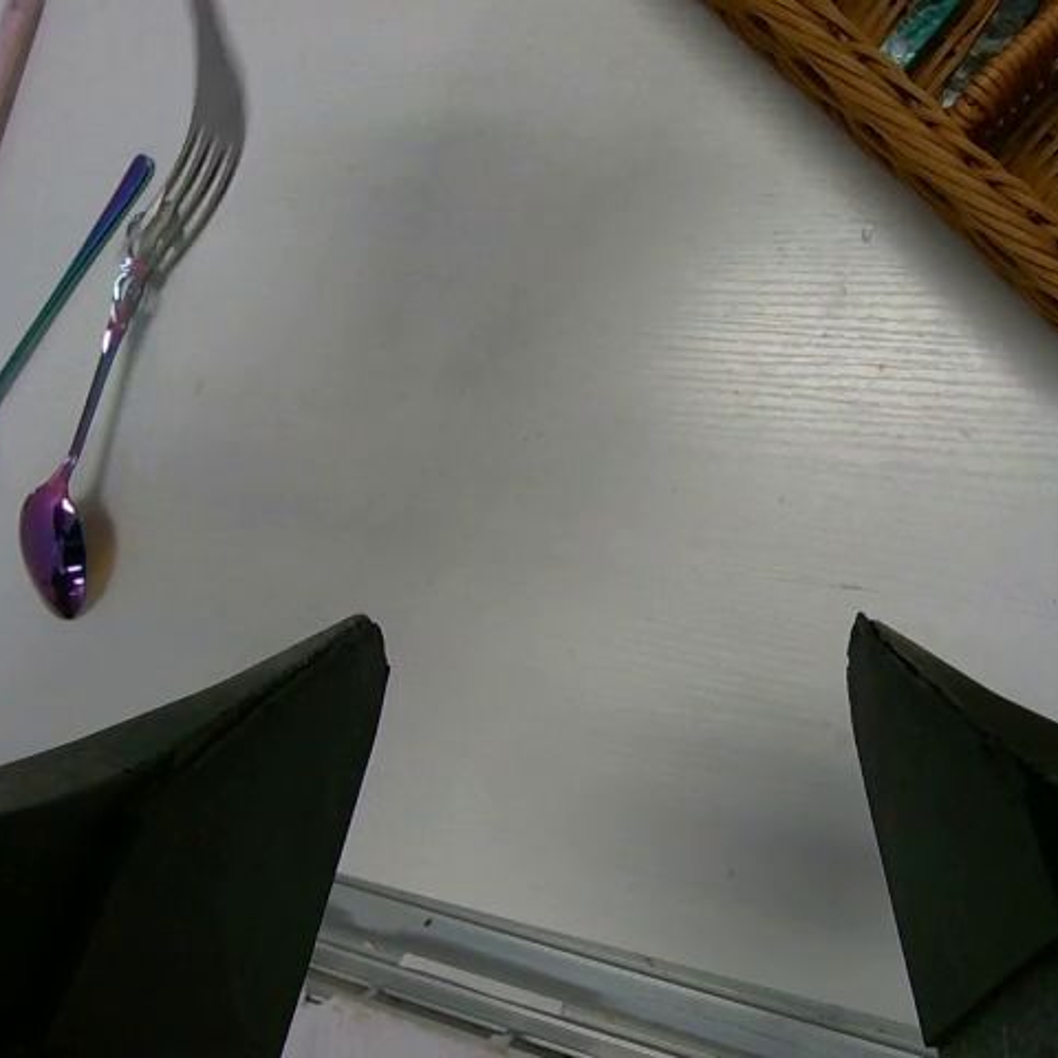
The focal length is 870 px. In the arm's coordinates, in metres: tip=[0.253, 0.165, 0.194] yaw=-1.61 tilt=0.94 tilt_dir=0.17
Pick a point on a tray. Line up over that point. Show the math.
Tray: at (1054, 122)
Where the gripper would land: (768, 597)
Offset right in the image ≈ 0.098 m
Offset up in the image ≈ 0.162 m
Image right, in the arm's axes = (cos(yaw), sin(yaw)) = (cos(-1.61), sin(-1.61)) = (-0.039, -0.999)
Image up, in the arm's axes = (-sin(yaw), cos(yaw)) = (0.999, -0.039)
Move = offset right × image right + offset up × image up = 0.098 × (-0.039, -0.999) + 0.162 × (0.999, -0.039) = (0.158, -0.104) m
New position = tip + move = (0.253, 0.165) + (0.158, -0.104) = (0.411, 0.061) m
Distance to move = √(0.158² + (-0.104)²) = 0.189 m
Lined up to begin with (within 0.02 m)? 0.189 ≥ 0.02, so no
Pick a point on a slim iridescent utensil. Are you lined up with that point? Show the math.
Slim iridescent utensil: at (162, 232)
Where the gripper would land: (768, 597)
Offset right in the image ≈ -0.279 m
Offset up in the image ≈ 0.163 m
Image right, in the arm's axes = (cos(yaw), sin(yaw)) = (cos(-1.61), sin(-1.61)) = (-0.039, -0.999)
Image up, in the arm's axes = (-sin(yaw), cos(yaw)) = (0.999, -0.039)
Move = offset right × image right + offset up × image up = -0.279 × (-0.039, -0.999) + 0.163 × (0.999, -0.039) = (0.174, 0.272) m
New position = tip + move = (0.253, 0.165) + (0.174, 0.272) = (0.427, 0.437) m
Distance to move = √(0.174² + 0.272²) = 0.323 m
Lined up (within 0.02 m)? 0.323 ≥ 0.02, so no
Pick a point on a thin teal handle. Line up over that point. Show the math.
Thin teal handle: at (137, 175)
Where the gripper would land: (768, 597)
Offset right in the image ≈ -0.292 m
Offset up in the image ≈ 0.191 m
Image right, in the arm's axes = (cos(yaw), sin(yaw)) = (cos(-1.61), sin(-1.61)) = (-0.039, -0.999)
Image up, in the arm's axes = (-sin(yaw), cos(yaw)) = (0.999, -0.039)
Move = offset right × image right + offset up × image up = -0.292 × (-0.039, -0.999) + 0.191 × (0.999, -0.039) = (0.202, 0.284) m
New position = tip + move = (0.253, 0.165) + (0.202, 0.284) = (0.455, 0.449) m
Distance to move = √(0.202² + 0.284²) = 0.349 m
Lined up to begin with (within 0.02 m)? 0.349 ≥ 0.02, so no
